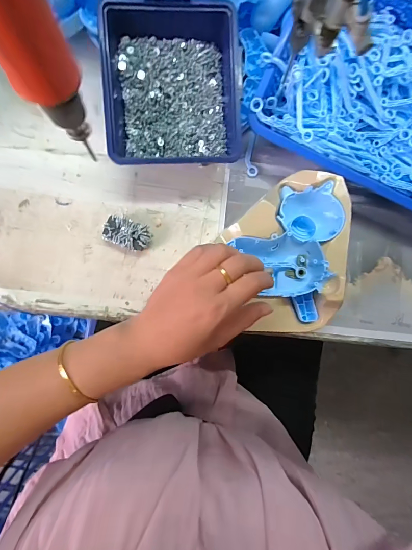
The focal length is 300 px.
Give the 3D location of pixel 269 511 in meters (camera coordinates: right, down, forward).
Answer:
(0.044, 0.154, 0.200)

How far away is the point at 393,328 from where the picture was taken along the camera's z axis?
1.230 ft

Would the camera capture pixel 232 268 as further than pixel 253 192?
No

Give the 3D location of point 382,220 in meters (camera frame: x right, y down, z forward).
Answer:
(0.236, -0.072, 0.382)

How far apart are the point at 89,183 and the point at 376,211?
1.209ft

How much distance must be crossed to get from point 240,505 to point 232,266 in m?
0.168

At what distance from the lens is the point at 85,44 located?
380 mm

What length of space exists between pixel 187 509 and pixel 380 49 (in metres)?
0.476

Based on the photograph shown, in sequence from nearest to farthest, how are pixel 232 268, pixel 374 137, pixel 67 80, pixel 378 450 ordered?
pixel 67 80, pixel 232 268, pixel 374 137, pixel 378 450

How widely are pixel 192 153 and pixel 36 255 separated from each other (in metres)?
0.220

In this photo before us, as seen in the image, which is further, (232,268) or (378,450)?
(378,450)

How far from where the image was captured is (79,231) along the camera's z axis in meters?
0.372

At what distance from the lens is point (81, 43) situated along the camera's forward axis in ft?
1.234

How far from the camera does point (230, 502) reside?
0.207 metres

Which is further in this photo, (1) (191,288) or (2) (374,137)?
(2) (374,137)

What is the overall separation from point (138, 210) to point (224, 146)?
0.129m

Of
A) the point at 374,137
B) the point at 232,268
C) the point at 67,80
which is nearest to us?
the point at 67,80

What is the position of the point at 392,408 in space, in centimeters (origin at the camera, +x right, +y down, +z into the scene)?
(67.3, 47.4, 105.3)

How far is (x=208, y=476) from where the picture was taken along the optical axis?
0.230m

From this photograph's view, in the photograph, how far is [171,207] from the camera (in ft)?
1.233

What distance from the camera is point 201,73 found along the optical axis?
34.3cm

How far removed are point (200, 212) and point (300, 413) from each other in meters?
0.375

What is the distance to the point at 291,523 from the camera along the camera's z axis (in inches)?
7.76
